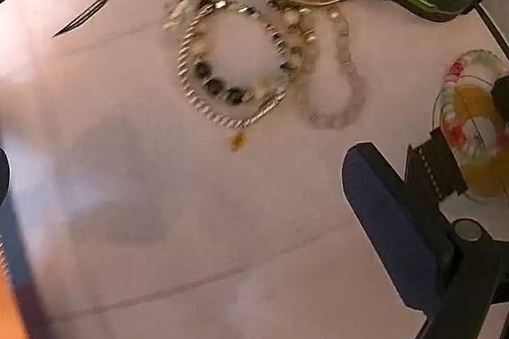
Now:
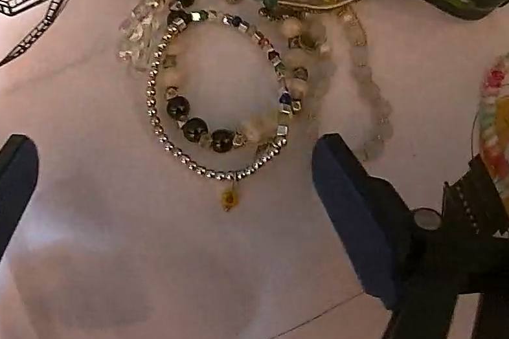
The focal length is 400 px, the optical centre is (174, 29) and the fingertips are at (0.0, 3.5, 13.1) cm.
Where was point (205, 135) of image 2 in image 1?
[221, 92]
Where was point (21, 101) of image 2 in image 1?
[76, 61]
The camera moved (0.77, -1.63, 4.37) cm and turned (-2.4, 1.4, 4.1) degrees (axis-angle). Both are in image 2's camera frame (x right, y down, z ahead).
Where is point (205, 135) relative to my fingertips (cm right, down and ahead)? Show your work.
Same point in image 1: (221, 92)
Lens distortion: small
Without the rotation = (221, 92) rotated by (2.4, -1.4, -4.1) degrees = (215, 72)
Disparity in y = 72 - 135 = -63 px
Pixels from centre = 72 - 29 = 43 px
Depth = (focal length × move down - pixels from centre × move ahead) / disparity = (400 × (-1.63) - 43 × 4.37) / (-63) = (-652 - 187.91) / (-63) = -839.91 / (-63) = 13.3 cm
Right of the camera = (x - centre x) × depth / focal length = (205 - 174) × 13.3 / 400 = 1.0 cm
Down from the camera = (y - centre y) × depth / focal length = (135 - 29) × 13.3 / 400 = 3.5 cm
Offset = (right, down, depth) - fingertips = (1.0, 3.5, 13.3) - (0.0, 3.5, 13.1) = (1.0, 0.0, 0.2) cm
Between the fingers? yes
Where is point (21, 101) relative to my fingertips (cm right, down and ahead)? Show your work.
Same point in image 1: (76, 61)
Lens distortion: too large to triangulate
Estimated depth ≈ 14.2 cm
Right of the camera ≈ -5.8 cm
Down from the camera ≈ 2.7 cm
Offset = (right, down, depth) - fingertips = (-5.8, 2.7, 14.2) - (0.0, 3.5, 13.1) = (-5.8, -0.8, 1.1) cm
Between the fingers? no
